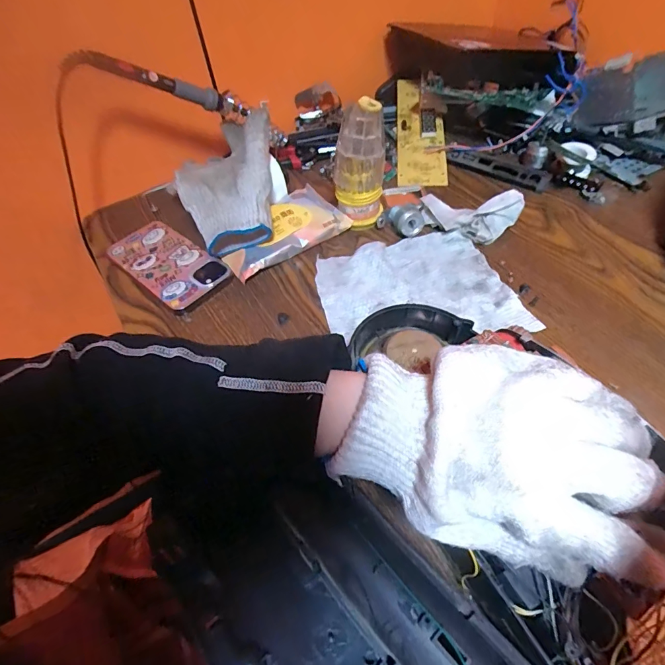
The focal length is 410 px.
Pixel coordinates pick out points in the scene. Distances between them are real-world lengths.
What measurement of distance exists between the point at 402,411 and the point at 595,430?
0.08 m

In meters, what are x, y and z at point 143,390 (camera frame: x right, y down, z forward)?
(-0.116, 0.036, 0.252)

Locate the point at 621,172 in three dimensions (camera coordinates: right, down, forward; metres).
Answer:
(0.326, -0.180, 0.461)

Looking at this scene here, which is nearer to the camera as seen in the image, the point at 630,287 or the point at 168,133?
the point at 630,287

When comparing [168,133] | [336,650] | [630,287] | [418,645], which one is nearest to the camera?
[418,645]

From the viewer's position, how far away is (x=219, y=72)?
19.07 inches

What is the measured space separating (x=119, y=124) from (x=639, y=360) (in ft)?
1.90

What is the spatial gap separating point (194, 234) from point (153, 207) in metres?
0.06

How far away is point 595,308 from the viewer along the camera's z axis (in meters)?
0.36

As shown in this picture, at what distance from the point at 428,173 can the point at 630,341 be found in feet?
0.94

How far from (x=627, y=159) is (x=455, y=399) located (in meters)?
0.46

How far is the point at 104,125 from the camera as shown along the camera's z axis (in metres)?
0.47

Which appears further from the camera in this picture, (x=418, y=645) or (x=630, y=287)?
(x=630, y=287)

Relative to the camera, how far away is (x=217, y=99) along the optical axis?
0.44m

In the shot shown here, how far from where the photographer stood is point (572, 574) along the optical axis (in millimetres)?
190

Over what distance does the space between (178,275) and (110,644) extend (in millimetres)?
341

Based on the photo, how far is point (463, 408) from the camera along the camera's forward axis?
0.619ft

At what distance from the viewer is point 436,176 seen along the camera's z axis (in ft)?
1.61

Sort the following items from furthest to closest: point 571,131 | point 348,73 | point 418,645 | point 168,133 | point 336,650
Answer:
1. point 348,73
2. point 168,133
3. point 571,131
4. point 336,650
5. point 418,645

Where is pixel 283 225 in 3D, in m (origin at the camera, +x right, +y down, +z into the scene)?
(-0.051, -0.114, 0.432)

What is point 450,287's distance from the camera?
385mm

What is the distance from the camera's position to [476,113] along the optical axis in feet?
1.73
